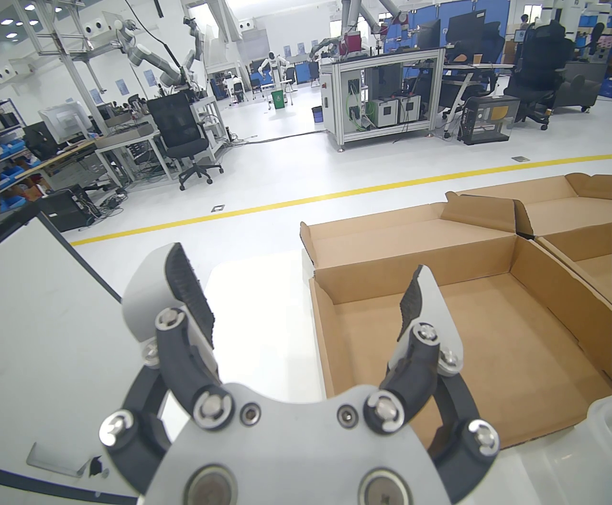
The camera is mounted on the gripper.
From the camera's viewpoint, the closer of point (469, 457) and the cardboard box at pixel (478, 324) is point (469, 457).
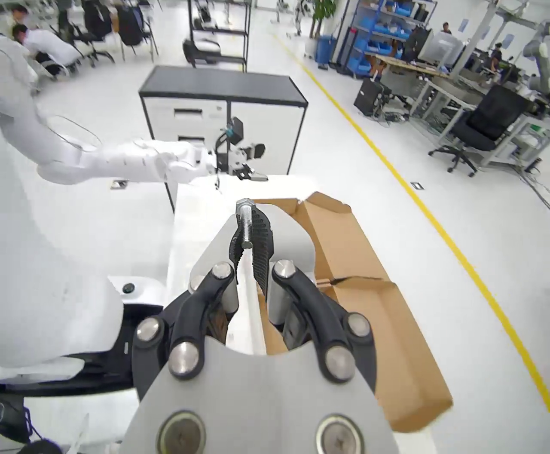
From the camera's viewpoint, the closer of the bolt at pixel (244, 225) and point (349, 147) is the bolt at pixel (244, 225).
